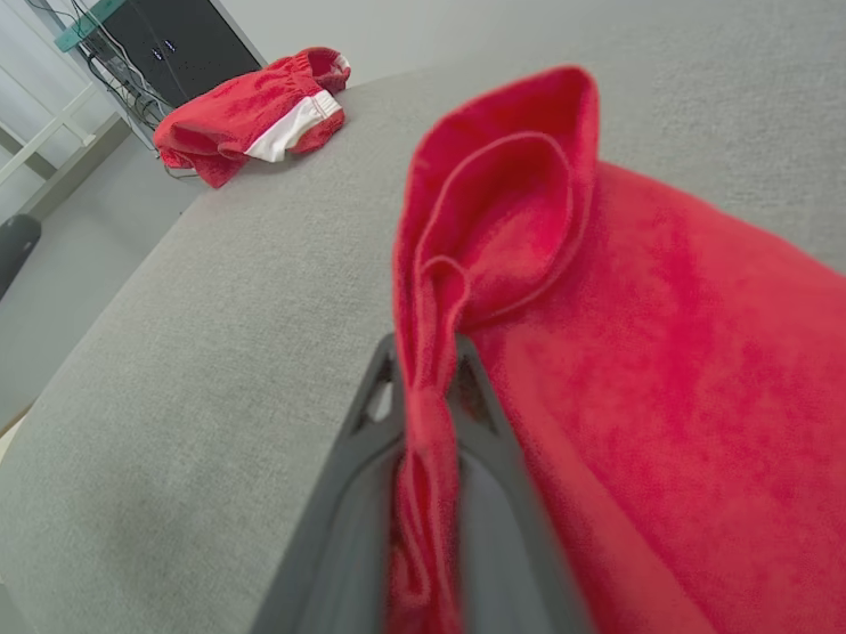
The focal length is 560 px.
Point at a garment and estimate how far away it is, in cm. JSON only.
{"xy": [268, 115], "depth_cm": 44.2}
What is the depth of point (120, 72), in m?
1.77
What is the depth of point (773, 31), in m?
0.26
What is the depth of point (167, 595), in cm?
24.7
